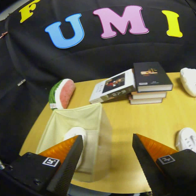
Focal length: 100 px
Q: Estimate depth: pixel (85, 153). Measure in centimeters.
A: approx. 34.8 cm
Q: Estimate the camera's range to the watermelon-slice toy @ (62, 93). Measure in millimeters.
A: approx. 585 mm
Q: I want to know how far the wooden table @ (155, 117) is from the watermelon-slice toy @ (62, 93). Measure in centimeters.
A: approx. 51.6 cm
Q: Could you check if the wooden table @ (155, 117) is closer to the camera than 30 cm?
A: no
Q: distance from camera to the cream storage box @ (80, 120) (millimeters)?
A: approx. 372 mm
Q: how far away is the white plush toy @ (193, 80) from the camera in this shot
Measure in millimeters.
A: approx. 339 mm
